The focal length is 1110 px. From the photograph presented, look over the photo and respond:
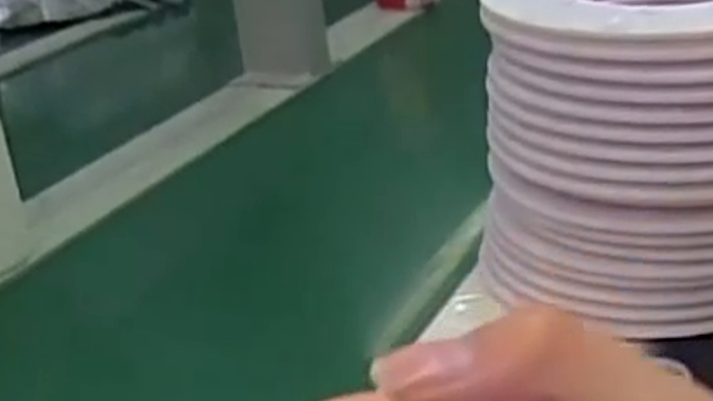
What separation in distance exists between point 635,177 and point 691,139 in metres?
0.033

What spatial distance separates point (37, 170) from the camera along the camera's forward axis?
1.562 metres

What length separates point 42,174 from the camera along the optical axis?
1567 millimetres

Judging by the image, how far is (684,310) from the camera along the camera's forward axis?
560mm

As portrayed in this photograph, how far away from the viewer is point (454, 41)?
52.49 inches

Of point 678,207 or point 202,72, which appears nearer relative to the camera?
point 678,207

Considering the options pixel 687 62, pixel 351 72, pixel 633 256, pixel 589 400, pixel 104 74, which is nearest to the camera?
pixel 589 400

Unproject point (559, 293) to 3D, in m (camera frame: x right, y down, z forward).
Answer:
(0.108, 0.049, 0.578)

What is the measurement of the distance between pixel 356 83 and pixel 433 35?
207 mm

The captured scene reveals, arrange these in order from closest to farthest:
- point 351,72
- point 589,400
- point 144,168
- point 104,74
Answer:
point 589,400
point 144,168
point 351,72
point 104,74

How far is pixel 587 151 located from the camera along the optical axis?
0.529 metres

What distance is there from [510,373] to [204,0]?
58.59 inches

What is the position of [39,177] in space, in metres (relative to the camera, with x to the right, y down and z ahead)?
(-0.427, -0.031, 1.541)

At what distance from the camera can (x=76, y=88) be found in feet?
4.913

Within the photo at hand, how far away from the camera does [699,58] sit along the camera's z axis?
1.622 ft

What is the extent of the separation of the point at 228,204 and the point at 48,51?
62.7 centimetres

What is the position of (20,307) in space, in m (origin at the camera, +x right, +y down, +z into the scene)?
(-0.205, 0.065, 0.698)

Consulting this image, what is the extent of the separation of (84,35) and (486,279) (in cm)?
92.7

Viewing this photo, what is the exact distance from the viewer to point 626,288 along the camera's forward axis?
55.5cm

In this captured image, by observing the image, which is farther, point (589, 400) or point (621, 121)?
point (621, 121)

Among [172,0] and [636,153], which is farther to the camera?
[172,0]

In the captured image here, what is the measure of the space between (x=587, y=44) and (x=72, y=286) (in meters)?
0.382

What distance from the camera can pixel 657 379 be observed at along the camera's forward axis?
0.174 meters
